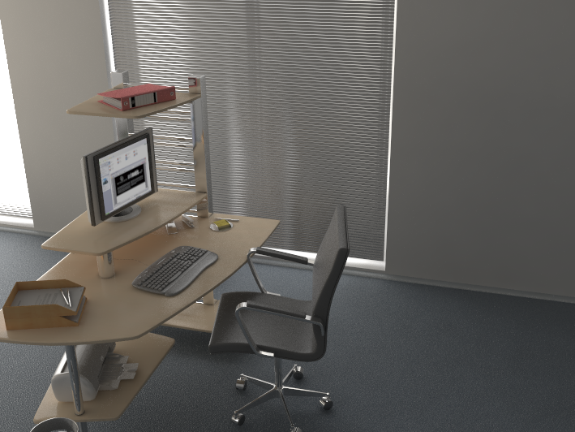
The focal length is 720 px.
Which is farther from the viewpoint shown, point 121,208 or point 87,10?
point 87,10

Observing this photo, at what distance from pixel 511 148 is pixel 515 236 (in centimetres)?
60

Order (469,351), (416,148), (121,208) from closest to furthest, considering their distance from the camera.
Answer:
(121,208)
(469,351)
(416,148)

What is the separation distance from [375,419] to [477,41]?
224cm

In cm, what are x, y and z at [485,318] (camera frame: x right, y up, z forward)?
(124, -64, 453)

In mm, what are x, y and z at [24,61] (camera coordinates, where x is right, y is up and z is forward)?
(-1885, 1109, 5140)

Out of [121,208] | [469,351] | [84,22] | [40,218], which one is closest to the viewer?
[121,208]

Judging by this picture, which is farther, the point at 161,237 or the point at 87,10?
the point at 87,10

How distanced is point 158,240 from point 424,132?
5.92 feet

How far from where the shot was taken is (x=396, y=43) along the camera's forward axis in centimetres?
436

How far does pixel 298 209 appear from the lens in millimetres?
5085

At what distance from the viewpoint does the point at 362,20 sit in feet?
14.5

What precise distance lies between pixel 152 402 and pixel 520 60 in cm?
284

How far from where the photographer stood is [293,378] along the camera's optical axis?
4018 millimetres

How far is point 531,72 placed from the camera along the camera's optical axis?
421cm

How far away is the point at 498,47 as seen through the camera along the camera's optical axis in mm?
4201

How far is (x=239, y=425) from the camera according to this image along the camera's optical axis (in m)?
3.66

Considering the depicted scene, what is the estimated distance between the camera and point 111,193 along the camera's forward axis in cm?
370

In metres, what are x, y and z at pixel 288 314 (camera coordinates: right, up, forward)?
(0.00, -0.44, 3.24)

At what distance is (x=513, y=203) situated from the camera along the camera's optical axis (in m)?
4.56

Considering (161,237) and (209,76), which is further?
(209,76)

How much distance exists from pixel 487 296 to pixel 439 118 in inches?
49.0

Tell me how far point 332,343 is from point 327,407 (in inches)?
24.2
